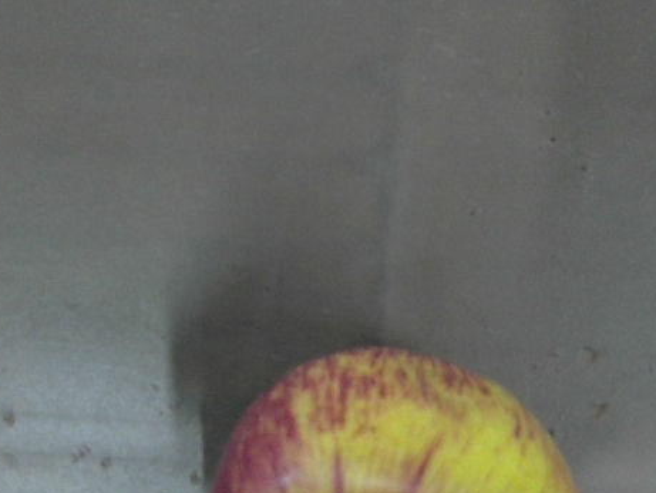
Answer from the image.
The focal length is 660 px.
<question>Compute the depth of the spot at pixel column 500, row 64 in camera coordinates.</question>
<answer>approximately 5.7 inches</answer>
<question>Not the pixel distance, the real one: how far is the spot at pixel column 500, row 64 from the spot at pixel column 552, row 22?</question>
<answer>approximately 0.5 inches</answer>
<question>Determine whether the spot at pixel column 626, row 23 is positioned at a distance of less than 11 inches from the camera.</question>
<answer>yes</answer>
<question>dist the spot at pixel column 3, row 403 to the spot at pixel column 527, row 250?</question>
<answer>approximately 4.9 inches</answer>
